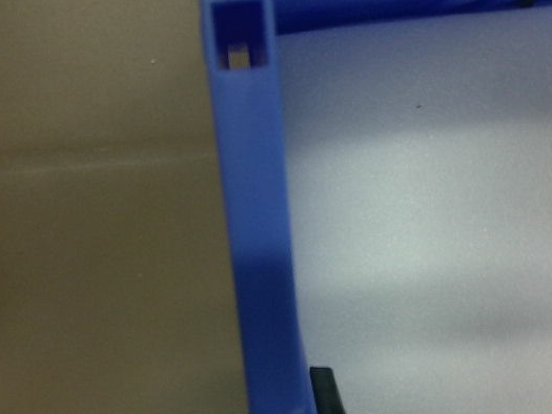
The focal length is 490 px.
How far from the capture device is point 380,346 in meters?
0.225

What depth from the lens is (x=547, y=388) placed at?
0.755 ft

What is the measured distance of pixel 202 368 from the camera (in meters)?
0.239

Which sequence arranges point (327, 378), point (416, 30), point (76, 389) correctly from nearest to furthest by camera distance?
1. point (327, 378)
2. point (416, 30)
3. point (76, 389)

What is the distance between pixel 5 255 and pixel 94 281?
0.042 m

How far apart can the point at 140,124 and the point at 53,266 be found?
0.078 metres

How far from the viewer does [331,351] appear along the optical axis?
22.5 cm

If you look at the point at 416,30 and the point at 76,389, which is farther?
the point at 76,389

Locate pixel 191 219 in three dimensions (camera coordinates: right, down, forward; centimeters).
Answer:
(-3.9, 0.6, 22.6)

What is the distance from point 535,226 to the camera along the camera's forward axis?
0.217 metres

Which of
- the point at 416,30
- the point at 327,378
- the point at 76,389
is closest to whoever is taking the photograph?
the point at 327,378

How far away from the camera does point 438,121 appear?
20.9cm

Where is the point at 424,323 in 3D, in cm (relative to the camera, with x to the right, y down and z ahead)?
(6.8, 5.3, 22.4)

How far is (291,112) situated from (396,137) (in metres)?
0.046

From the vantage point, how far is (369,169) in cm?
21.2

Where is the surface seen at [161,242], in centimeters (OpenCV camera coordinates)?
(-5.4, 1.7, 22.7)

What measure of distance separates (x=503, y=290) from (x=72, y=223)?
20.0 centimetres

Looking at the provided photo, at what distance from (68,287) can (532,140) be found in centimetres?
21.9

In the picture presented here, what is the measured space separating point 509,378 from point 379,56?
0.526 ft

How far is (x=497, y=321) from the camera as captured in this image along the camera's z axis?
0.736 feet

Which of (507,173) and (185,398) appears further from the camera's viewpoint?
(185,398)

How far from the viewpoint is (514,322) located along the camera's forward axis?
0.736ft

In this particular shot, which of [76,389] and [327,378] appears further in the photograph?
[76,389]
